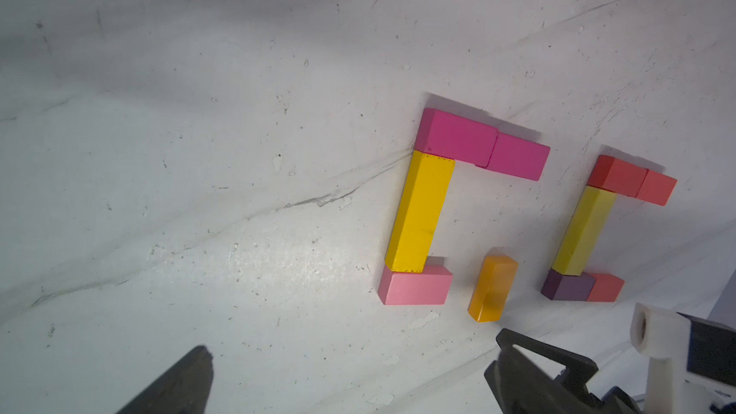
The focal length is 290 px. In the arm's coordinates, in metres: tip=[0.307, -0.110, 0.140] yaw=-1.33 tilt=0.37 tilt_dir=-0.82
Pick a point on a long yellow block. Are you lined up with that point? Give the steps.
Long yellow block: at (425, 187)
Going straight down, the gripper lands at: (304, 227)
Error right in the image: about 0.087 m
Error up in the image: about 0.024 m
Image right, in the arm's axes = (cos(yaw), sin(yaw)) = (cos(-1.33), sin(-1.33)) = (0.238, -0.971)
Image up, in the arm's axes = (-sin(yaw), cos(yaw)) = (0.971, 0.238)
Move = error right * image right + error up * image up = 0.087 * (0.238, -0.971) + 0.024 * (0.971, 0.238) = (0.044, -0.079) m
Goal = tip + move = (0.307, -0.110) + (0.044, -0.079) = (0.351, -0.189) m
Length of the move = sqrt(0.044^2 + (-0.079)^2) = 0.090 m
Lined up (within 0.02 m)? 0.090 >= 0.02, so no
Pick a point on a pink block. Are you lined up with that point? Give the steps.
Pink block: at (456, 137)
Going straight down, the gripper lands at: (304, 227)
Error right in the image: about 0.108 m
Error up in the image: about 0.057 m
Image right, in the arm's axes = (cos(yaw), sin(yaw)) = (cos(-1.33), sin(-1.33)) = (0.238, -0.971)
Image up, in the arm's axes = (-sin(yaw), cos(yaw)) = (0.971, 0.238)
Move = error right * image right + error up * image up = 0.108 * (0.238, -0.971) + 0.057 * (0.971, 0.238) = (0.081, -0.091) m
Goal = tip + move = (0.307, -0.110) + (0.081, -0.091) = (0.388, -0.201) m
Length of the move = sqrt(0.081^2 + (-0.091)^2) = 0.122 m
Lined up (within 0.02 m)? 0.122 >= 0.02, so no
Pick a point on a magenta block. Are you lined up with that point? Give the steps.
Magenta block: at (518, 159)
Going straight down, the gripper lands at: (304, 227)
Error right in the image: about 0.169 m
Error up in the image: about 0.039 m
Image right, in the arm's axes = (cos(yaw), sin(yaw)) = (cos(-1.33), sin(-1.33)) = (0.238, -0.971)
Image up, in the arm's axes = (-sin(yaw), cos(yaw)) = (0.971, 0.238)
Move = error right * image right + error up * image up = 0.169 * (0.238, -0.971) + 0.039 * (0.971, 0.238) = (0.078, -0.155) m
Goal = tip + move = (0.307, -0.110) + (0.078, -0.155) = (0.385, -0.265) m
Length of the move = sqrt(0.078^2 + (-0.155)^2) = 0.174 m
Lined up (within 0.02 m)? 0.174 >= 0.02, so no
